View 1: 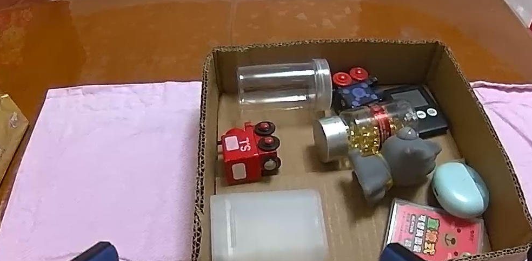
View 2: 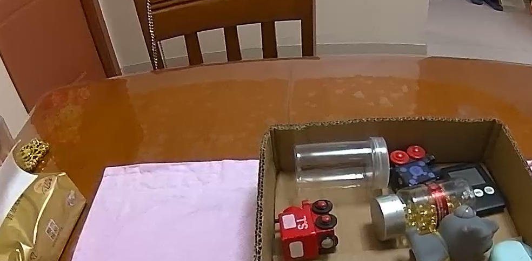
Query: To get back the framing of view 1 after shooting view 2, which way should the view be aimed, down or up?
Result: down
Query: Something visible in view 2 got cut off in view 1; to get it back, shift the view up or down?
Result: up
